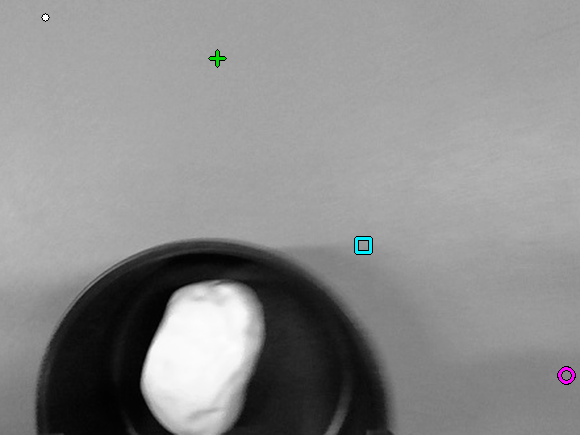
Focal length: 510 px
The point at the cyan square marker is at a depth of 31.9 cm.
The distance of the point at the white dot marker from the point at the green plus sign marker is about 11.9 cm.
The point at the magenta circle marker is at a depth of 31.3 cm.
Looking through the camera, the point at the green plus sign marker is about 32.7 cm away.
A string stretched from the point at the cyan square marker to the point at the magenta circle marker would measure 14.5 cm.
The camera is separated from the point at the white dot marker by 33.2 cm.
